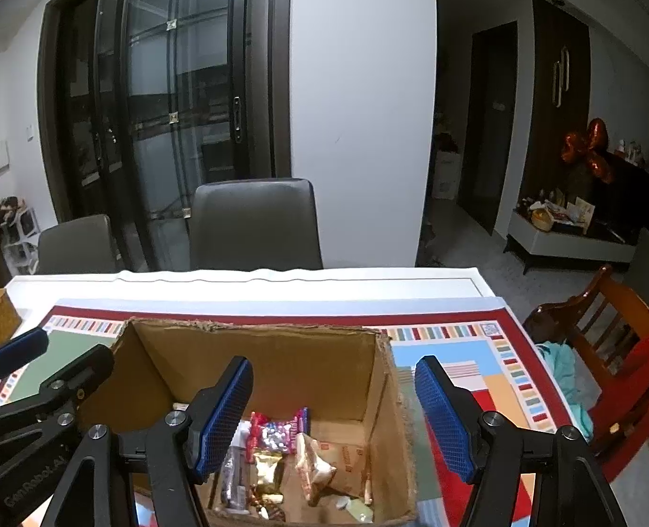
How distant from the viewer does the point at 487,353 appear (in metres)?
0.372

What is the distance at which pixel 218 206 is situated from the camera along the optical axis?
0.791 meters

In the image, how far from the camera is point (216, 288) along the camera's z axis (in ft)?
1.716

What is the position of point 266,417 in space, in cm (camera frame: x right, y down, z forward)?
(-6.5, 16.5, 28.2)

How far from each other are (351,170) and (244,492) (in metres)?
1.166

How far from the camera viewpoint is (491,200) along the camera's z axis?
244.1cm

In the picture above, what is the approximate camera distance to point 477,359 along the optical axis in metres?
0.364

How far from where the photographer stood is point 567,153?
5.170 feet

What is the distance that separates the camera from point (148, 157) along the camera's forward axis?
4.089 ft

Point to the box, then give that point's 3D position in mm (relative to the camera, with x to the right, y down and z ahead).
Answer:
(282, 357), at (-35, 78, 234)

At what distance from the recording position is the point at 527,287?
171.2 cm

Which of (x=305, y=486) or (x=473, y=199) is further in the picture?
(x=473, y=199)

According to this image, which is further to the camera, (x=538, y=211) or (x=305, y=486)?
(x=538, y=211)

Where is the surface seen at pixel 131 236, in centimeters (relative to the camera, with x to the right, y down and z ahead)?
(-120.1, -18.6, 152.8)

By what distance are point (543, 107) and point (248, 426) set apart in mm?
2531

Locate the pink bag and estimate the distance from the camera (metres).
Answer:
[278, 433], 0.251 metres

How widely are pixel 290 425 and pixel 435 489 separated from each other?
16.6cm

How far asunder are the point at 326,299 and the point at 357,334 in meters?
0.276

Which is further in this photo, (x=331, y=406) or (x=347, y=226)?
(x=347, y=226)
